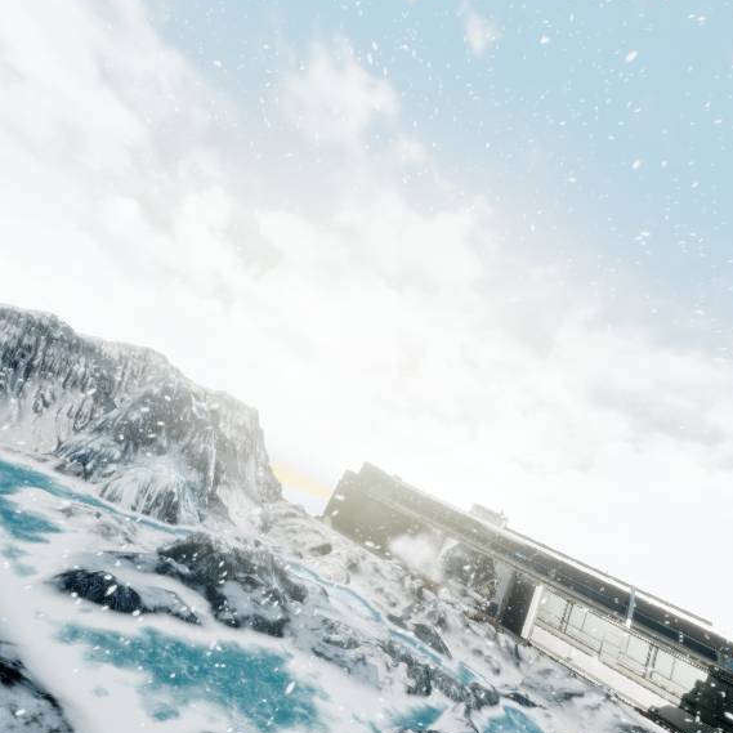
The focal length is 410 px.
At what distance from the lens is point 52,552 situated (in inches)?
414

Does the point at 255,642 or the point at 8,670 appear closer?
the point at 8,670

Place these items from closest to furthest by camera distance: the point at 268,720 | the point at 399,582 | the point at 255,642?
the point at 268,720, the point at 255,642, the point at 399,582

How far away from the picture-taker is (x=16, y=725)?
17.5ft

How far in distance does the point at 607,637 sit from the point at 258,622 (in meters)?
17.4

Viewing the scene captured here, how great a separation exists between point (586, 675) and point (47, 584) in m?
22.0

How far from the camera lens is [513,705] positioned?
588 inches

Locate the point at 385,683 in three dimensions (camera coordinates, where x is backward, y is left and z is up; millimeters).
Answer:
(-11530, -558, -8758)

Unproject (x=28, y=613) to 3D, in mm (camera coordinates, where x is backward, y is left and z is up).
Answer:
(-8117, 6350, -4676)

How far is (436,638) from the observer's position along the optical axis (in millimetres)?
16914

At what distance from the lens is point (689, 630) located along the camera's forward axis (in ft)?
64.9

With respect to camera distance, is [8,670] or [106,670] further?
[106,670]

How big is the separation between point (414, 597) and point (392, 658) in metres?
8.19

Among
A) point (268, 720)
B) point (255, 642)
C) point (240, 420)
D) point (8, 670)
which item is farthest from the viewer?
point (240, 420)

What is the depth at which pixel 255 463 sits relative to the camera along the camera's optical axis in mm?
27259

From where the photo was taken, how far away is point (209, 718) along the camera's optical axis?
7.70 meters

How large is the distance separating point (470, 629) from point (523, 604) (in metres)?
4.50

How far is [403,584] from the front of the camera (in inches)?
819

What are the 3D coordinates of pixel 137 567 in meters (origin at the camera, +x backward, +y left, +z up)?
(-11.42, 6.13, -5.41)

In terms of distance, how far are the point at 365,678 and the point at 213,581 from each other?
5001mm

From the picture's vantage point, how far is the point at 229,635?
10.5 m

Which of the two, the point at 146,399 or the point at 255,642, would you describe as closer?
the point at 255,642

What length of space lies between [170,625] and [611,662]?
65.0 ft
